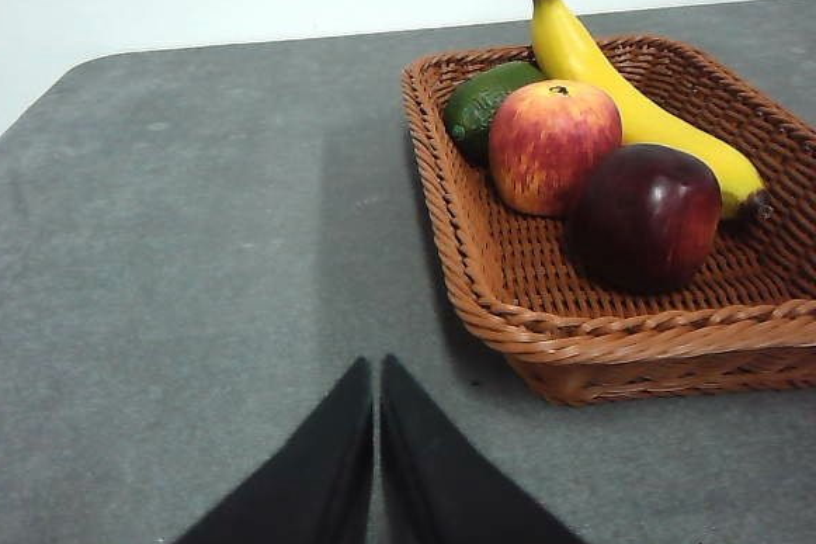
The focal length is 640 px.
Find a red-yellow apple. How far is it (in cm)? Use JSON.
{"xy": [552, 145], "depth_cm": 31.8}
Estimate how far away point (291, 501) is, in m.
0.08
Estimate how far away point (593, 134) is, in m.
0.32
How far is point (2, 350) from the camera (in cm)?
30.7
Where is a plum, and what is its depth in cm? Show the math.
Pixel: (648, 218)
Endpoints: (621, 290), (668, 147)
Size in the image = √((668 − 621)² + (290 − 147)²) = 151 px
True size ≈ 6.6 cm
Depth = focal length × true size ÷ size in the image = 640 × 6.6 ÷ 151 = 28.0 cm
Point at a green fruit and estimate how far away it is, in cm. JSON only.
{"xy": [486, 106], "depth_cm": 38.0}
